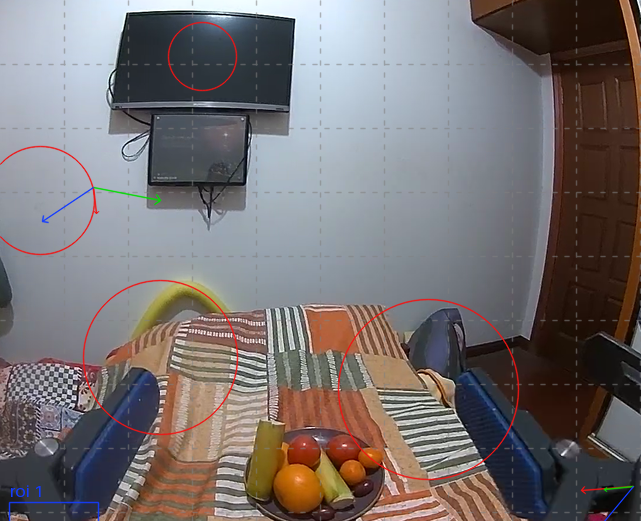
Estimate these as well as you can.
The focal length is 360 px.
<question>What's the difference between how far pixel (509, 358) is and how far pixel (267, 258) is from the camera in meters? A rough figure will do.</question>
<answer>0.5</answer>
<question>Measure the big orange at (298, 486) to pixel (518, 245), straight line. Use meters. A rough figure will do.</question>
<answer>2.2</answer>
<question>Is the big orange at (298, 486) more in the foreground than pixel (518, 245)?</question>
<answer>Yes</answer>
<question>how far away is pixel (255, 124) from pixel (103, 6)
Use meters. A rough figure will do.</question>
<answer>0.9</answer>
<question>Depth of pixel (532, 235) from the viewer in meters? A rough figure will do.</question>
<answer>2.1</answer>
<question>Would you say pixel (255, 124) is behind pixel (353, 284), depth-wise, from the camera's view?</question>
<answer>No</answer>
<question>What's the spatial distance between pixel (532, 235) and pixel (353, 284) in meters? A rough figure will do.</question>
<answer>1.3</answer>
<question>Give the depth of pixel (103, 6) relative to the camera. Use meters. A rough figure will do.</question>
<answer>1.1</answer>
